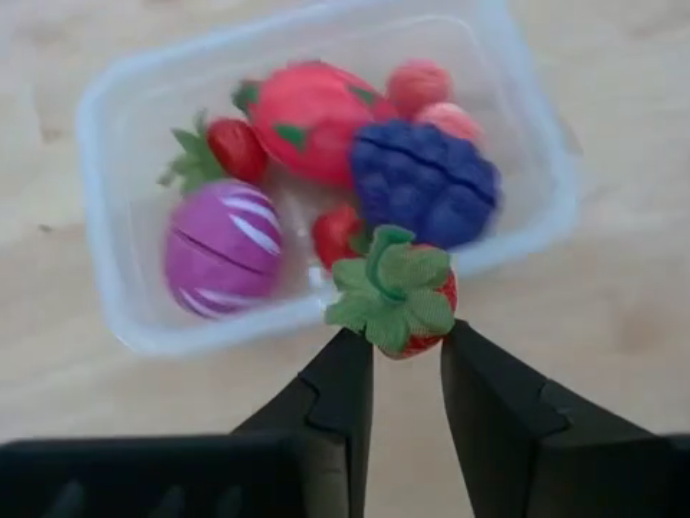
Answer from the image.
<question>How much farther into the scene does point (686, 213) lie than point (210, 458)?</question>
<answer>about 17.3cm</answer>
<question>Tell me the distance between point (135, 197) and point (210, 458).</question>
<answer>about 17.5cm</answer>
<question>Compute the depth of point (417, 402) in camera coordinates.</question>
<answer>about 19.6cm</answer>
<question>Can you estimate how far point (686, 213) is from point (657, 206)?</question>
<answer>about 1.3cm</answer>
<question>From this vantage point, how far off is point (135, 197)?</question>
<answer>about 18.9cm</answer>
